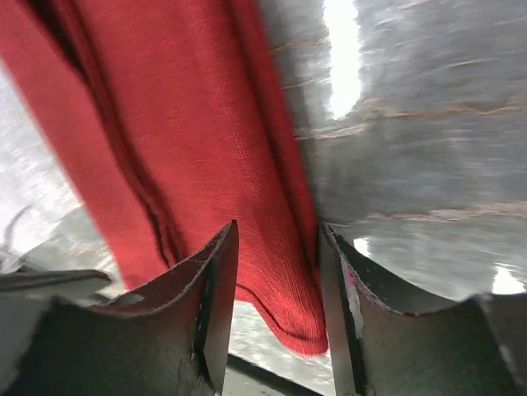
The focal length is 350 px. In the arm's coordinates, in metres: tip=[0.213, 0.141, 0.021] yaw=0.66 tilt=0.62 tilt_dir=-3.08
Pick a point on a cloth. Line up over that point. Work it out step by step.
Cloth: at (140, 68)
Where the gripper would land: (278, 231)
Offset right in the picture ≈ -0.074 m
Offset up in the picture ≈ 0.060 m
Picture right, in the arm's axes = (cos(yaw), sin(yaw)) = (cos(0.66), sin(0.66)) = (0.790, 0.613)
Picture up, in the arm's axes = (-sin(yaw), cos(yaw)) = (-0.613, 0.790)
Move = offset right × picture right + offset up × picture up = -0.074 × (0.790, 0.613) + 0.060 × (-0.613, 0.790) = (-0.095, 0.002) m
Target = tip + move = (0.213, 0.141) + (-0.095, 0.002) = (0.118, 0.143) m
Length of the move = √((-0.095)² + 0.002²) = 0.095 m
Lined up before the move (within 0.02 m)? 0.095 ≥ 0.02, so no
